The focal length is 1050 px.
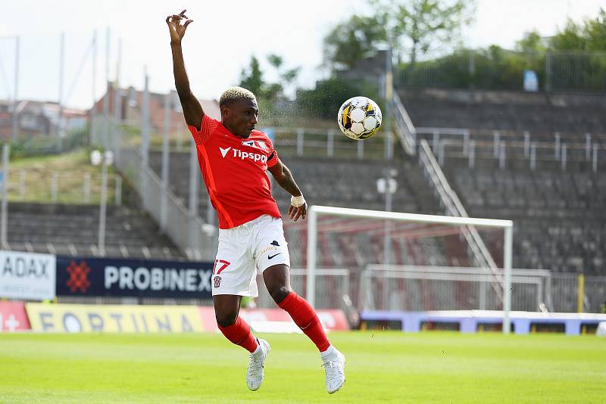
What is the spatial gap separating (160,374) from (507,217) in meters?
32.1

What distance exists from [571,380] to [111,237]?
30.1 m

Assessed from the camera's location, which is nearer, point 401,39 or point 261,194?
point 261,194

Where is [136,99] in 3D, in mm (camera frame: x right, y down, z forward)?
(-7717, -4764, 48688)

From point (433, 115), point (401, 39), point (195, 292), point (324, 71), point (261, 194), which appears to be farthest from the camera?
point (401, 39)

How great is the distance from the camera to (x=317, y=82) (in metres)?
13.7

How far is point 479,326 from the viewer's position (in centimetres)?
3055

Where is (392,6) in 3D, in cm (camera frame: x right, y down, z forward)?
(553, -1216, 6512)

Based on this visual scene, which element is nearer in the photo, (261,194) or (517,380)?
(261,194)

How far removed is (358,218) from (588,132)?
27.3 meters

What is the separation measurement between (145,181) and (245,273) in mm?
35202

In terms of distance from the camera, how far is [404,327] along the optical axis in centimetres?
2966

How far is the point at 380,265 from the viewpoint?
36.1 metres

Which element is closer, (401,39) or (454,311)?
(454,311)

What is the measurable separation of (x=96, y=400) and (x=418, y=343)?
12.5m

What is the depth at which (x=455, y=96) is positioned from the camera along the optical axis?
55.5 m

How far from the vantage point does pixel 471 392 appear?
10594 millimetres

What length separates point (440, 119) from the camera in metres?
52.6

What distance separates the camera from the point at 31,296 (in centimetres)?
2391

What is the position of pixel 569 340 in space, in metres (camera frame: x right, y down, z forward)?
(6.16, 3.20, 24.25)

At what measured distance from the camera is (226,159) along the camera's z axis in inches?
359

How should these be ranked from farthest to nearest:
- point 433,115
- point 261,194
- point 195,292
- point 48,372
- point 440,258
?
point 433,115, point 440,258, point 195,292, point 48,372, point 261,194

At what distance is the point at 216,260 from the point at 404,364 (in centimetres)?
611
